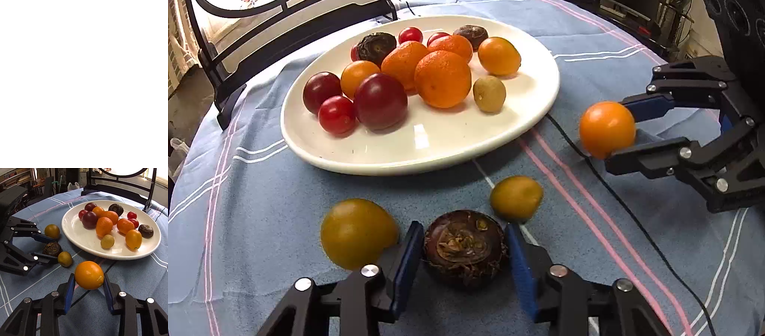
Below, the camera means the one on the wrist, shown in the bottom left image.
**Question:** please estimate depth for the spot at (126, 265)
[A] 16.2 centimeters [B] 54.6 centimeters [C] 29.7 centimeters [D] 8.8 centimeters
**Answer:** [A] 16.2 centimeters

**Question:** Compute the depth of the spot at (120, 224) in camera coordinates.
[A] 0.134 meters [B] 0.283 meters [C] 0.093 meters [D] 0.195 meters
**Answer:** [D] 0.195 meters

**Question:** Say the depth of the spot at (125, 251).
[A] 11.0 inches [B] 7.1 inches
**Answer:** [B] 7.1 inches

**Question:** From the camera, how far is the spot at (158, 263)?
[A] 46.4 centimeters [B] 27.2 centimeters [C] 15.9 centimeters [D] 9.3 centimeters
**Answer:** [C] 15.9 centimeters

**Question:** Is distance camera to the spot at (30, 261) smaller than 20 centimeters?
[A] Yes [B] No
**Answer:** [A] Yes

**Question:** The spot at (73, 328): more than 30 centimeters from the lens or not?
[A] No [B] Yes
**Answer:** [A] No

